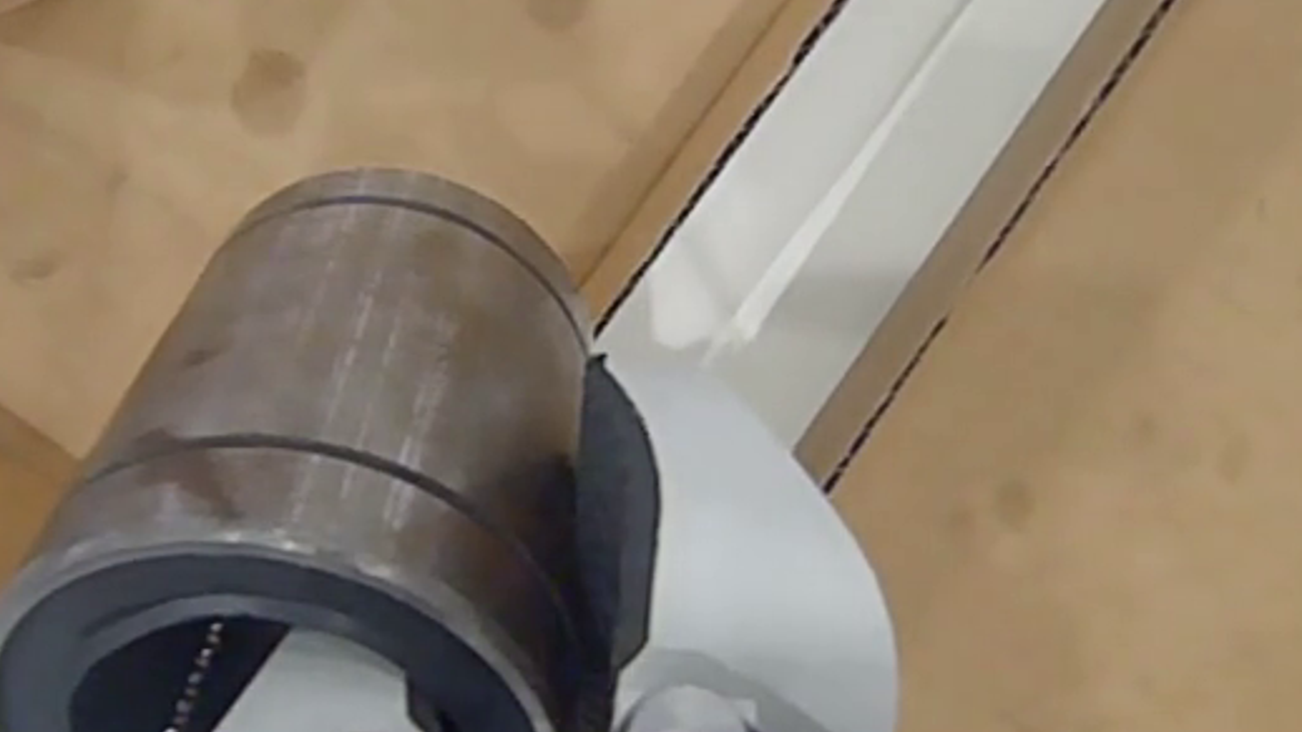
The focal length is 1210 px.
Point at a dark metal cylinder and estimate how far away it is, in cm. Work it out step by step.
Pixel: (345, 441)
Edge pixels: (55, 512), (572, 544)
Apparent size = √((572 - 55)² + (544 - 512)²) = 518 px
True size ≈ 4.5 cm
Distance from the camera = focal length · true size / apparent size = 1210 · 4.5 / 518 = 10.5 cm
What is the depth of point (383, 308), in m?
0.118
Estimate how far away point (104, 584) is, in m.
0.096
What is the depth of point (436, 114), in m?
0.227
